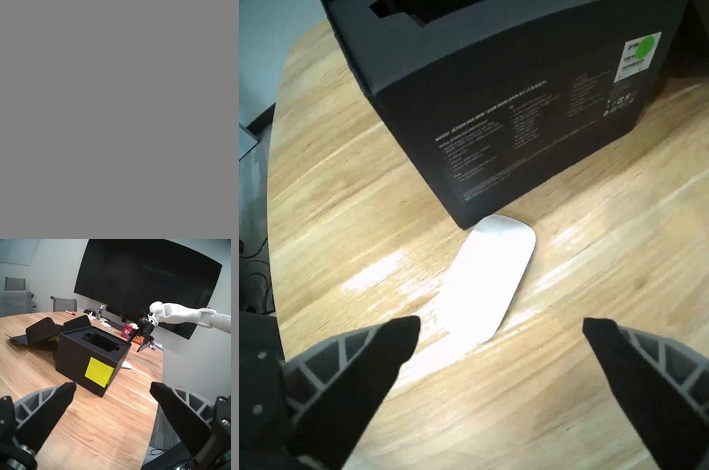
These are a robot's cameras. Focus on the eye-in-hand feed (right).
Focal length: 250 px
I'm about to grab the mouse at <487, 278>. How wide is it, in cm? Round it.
6 cm

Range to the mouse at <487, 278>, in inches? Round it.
8 in

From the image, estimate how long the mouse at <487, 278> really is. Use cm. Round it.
11 cm

